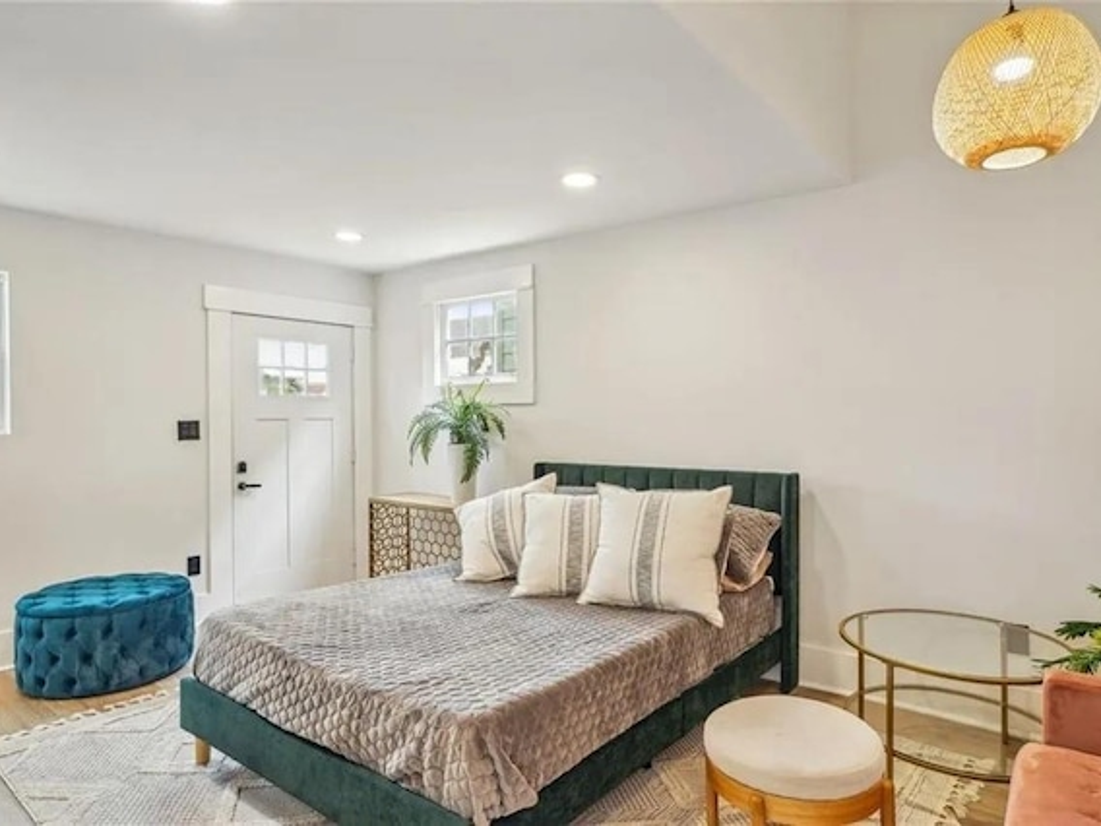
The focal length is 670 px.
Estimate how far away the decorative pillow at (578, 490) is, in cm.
337.4
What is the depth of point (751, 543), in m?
2.818
